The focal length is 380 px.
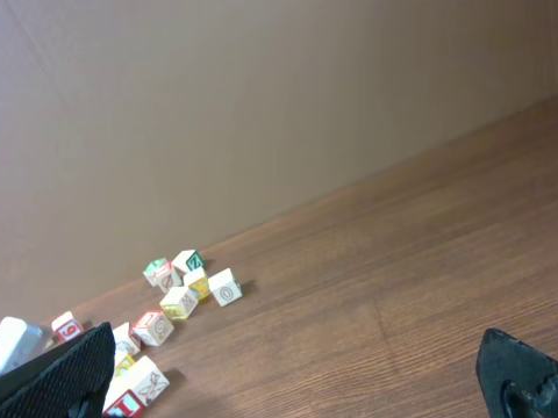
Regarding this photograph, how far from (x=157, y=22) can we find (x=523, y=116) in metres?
0.56

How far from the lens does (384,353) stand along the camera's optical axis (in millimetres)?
306

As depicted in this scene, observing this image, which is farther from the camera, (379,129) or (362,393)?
(379,129)

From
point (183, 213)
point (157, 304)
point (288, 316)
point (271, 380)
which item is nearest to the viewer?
point (271, 380)

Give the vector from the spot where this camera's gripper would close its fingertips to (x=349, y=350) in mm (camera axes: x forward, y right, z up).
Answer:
(231, 57, -89)

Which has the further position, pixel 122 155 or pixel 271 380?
pixel 122 155

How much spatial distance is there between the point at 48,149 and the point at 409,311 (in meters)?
0.56

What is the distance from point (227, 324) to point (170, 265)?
17.9 cm

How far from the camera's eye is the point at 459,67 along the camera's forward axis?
566mm

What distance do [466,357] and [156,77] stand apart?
0.52 m

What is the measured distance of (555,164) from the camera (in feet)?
1.40

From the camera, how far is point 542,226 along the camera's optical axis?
13.77 inches

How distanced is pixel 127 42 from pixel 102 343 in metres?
0.54

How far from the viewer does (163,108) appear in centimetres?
56.8

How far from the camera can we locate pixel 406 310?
1.101 feet

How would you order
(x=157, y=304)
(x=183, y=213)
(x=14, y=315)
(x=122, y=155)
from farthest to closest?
1. (x=14, y=315)
2. (x=183, y=213)
3. (x=122, y=155)
4. (x=157, y=304)

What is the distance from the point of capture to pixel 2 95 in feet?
1.80

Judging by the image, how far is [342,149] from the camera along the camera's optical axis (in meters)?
0.61

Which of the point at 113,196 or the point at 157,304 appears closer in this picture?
the point at 157,304

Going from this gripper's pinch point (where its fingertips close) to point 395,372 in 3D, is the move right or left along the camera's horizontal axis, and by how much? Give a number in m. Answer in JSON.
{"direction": "right", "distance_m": 0.086}

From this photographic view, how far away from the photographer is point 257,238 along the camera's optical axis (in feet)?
1.96

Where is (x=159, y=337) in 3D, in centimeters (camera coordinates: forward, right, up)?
(45.8, -14.2, -15.4)

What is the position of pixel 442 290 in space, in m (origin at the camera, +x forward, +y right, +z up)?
(0.337, 0.149, -0.075)

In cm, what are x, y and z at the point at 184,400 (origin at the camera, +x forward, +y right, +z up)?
(36.1, -9.0, -18.2)

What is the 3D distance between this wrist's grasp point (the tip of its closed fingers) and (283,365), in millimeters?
273

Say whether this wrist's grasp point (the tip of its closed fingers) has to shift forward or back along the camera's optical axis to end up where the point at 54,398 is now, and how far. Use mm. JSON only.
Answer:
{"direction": "back", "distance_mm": 20}

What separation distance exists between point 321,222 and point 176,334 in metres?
0.25
